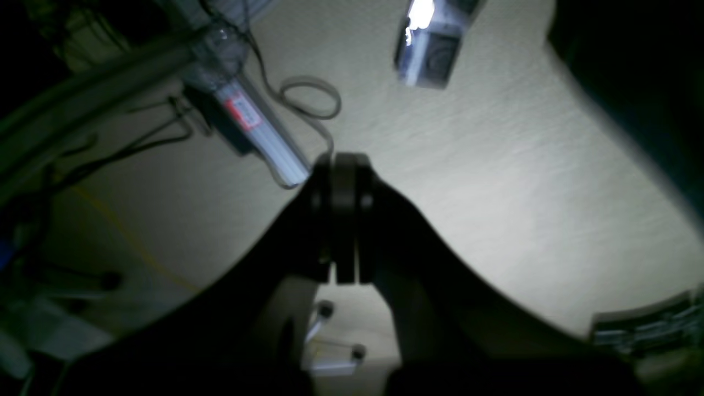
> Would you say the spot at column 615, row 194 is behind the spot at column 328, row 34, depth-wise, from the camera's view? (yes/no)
yes
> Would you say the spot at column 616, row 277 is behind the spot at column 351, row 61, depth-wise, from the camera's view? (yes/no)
yes
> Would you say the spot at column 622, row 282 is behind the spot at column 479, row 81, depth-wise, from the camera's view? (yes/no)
yes
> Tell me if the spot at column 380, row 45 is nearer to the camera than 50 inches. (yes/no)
yes
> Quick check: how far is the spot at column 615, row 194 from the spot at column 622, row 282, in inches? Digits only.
16.4
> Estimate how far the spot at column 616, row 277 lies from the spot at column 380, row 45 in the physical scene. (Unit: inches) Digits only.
43.2
